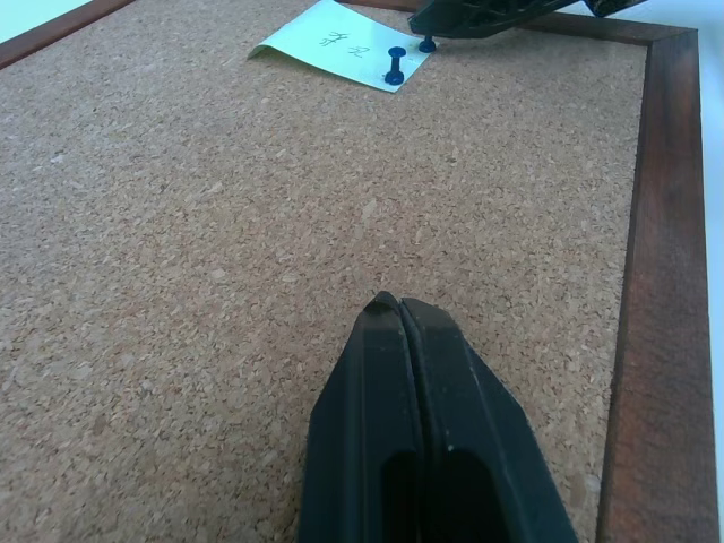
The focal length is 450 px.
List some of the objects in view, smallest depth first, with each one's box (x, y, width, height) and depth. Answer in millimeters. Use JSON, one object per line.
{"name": "framed cork board", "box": [525, 14, 193, 528], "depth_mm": 81}
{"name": "blue push pin", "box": [385, 46, 21, 40], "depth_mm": 171}
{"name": "blue push pin", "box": [419, 35, 18, 18], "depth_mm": 188}

